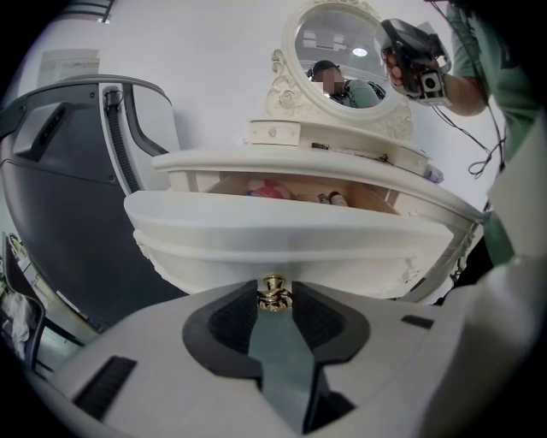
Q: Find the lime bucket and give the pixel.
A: Lime bucket not visible
